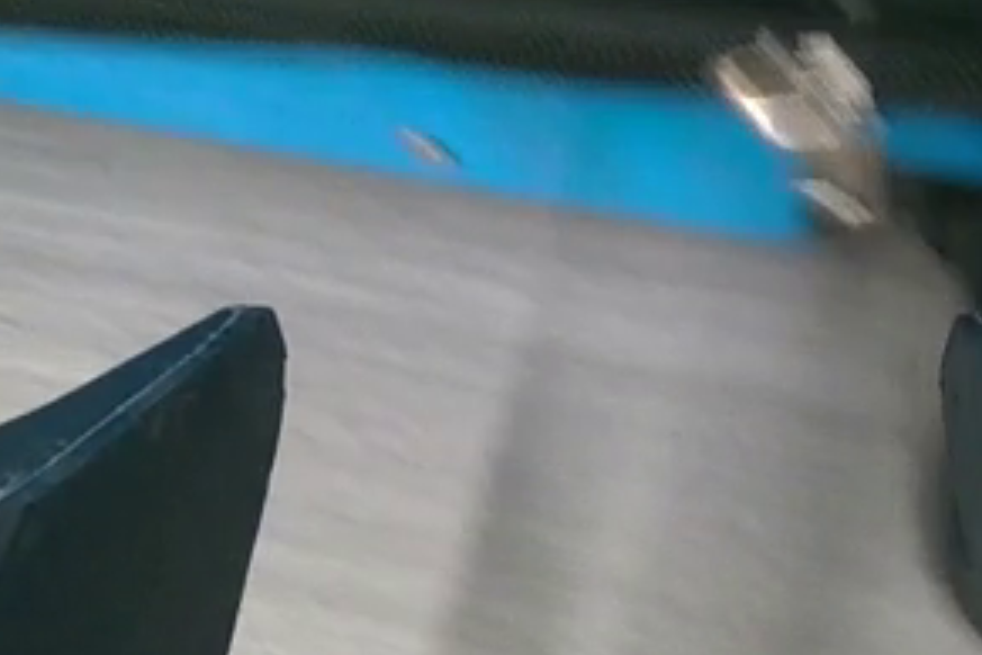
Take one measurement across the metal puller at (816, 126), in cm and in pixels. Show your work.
Actual size ≈ 1.4 cm
Opposite edges: (785, 153), (868, 84)
Size in pixels = √((868 − 785)² + (153 − 84)²) = 108 px
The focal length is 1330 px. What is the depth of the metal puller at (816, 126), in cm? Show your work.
Depth = focal length × actual size / size in pixels = 1330 × 1.4 / 108 = 17.2 cm
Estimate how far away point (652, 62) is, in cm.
15.7
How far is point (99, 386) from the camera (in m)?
0.118
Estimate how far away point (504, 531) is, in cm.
25.4
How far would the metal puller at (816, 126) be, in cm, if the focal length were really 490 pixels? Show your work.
Depth = focal length × actual size / size in pixels = 490 × 1.4 / 108 = 6.4 cm
